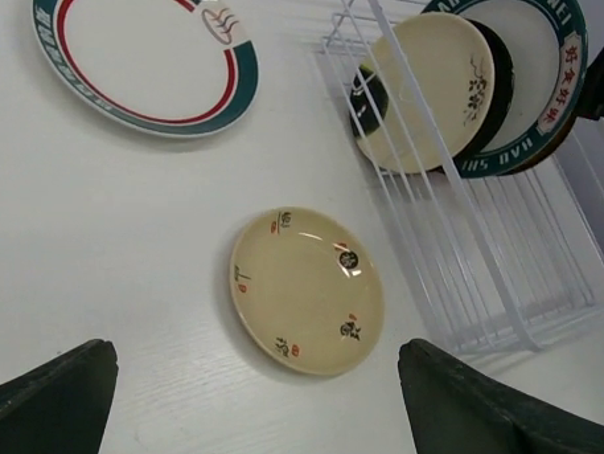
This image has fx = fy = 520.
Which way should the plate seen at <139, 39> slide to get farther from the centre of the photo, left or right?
Left
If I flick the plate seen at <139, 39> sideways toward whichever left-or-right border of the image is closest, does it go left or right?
Left
